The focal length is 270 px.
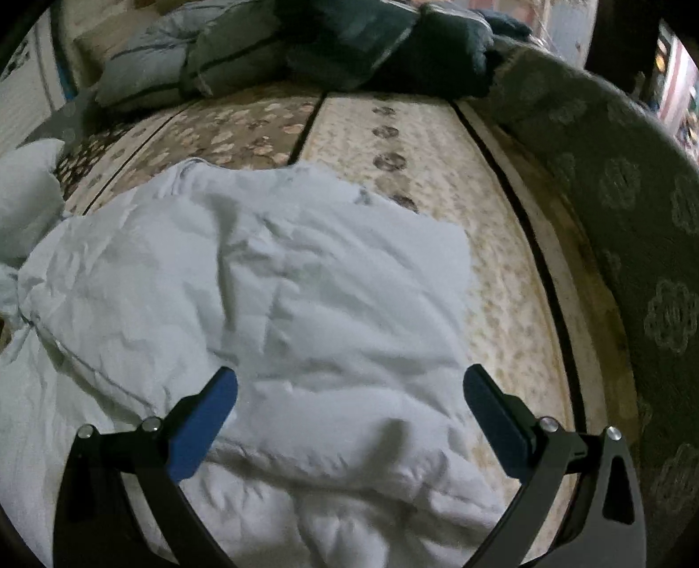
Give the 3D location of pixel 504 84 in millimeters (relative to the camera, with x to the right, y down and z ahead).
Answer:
(346, -447, 418)

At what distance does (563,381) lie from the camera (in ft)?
0.601

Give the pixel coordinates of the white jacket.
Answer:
(260,284)

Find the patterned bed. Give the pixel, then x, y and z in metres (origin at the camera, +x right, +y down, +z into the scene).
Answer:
(415, 141), at (0.108, -0.231, 0.395)

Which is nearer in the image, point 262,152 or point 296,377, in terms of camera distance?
point 296,377

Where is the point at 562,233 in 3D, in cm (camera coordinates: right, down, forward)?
(27.0, -6.5, 26.7)

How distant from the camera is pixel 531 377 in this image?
0.191m

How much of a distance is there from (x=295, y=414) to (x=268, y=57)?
82.5 cm

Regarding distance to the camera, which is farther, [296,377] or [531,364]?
[531,364]

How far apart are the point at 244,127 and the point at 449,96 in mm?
482

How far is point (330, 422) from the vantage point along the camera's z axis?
0.124 m

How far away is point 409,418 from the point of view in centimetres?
12.6

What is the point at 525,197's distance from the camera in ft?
1.006

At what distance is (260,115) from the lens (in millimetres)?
451

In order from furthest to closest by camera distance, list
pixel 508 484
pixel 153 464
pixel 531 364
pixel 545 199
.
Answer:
1. pixel 545 199
2. pixel 531 364
3. pixel 508 484
4. pixel 153 464

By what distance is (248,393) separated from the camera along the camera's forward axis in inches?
5.23

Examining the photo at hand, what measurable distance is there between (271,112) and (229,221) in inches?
16.34

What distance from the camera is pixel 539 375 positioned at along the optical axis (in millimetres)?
191

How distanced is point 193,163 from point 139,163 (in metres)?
0.262
